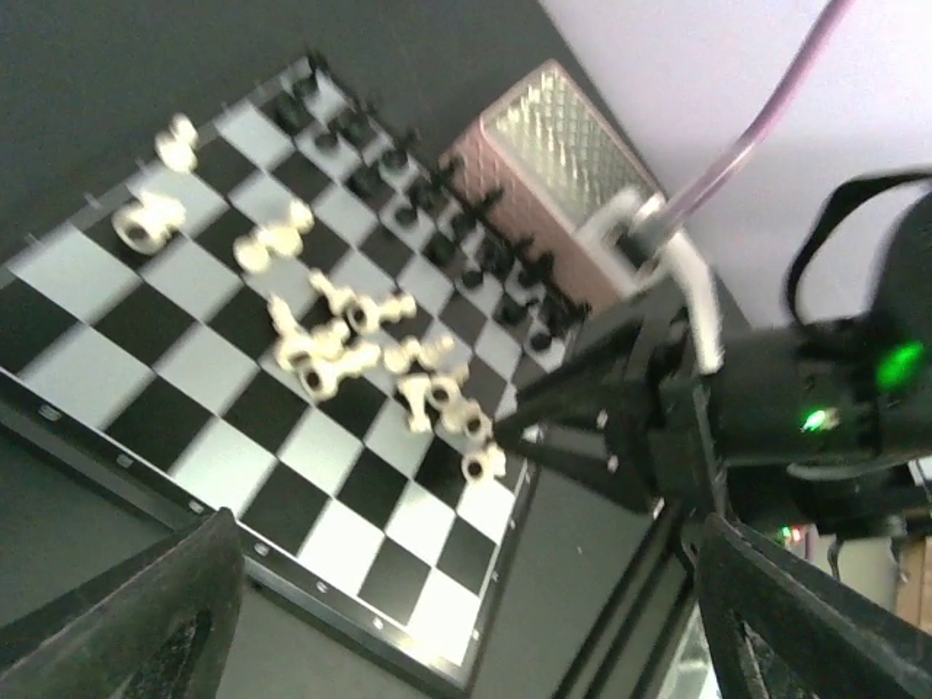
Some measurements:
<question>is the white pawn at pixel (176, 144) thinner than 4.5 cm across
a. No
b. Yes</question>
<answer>b</answer>
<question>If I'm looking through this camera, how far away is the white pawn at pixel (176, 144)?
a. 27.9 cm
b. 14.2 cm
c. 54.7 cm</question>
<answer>a</answer>
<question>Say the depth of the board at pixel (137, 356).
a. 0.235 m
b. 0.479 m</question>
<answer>a</answer>
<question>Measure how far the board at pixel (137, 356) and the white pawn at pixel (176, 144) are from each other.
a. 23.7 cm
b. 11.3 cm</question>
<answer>b</answer>
